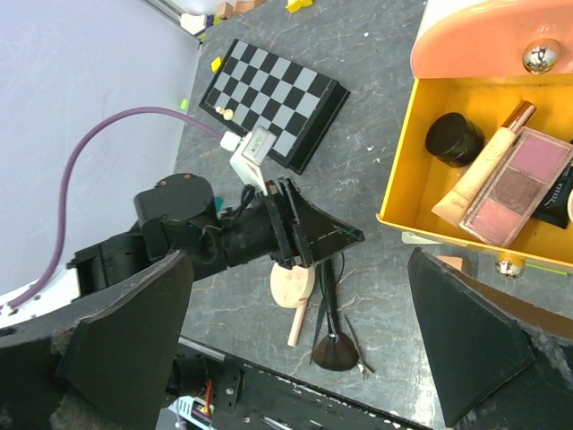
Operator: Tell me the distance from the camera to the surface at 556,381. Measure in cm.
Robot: The depth is 6.1 centimeters.
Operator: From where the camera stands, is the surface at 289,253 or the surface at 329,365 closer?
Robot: The surface at 289,253 is the nearer one.
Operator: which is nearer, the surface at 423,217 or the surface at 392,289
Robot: Should be the surface at 423,217.
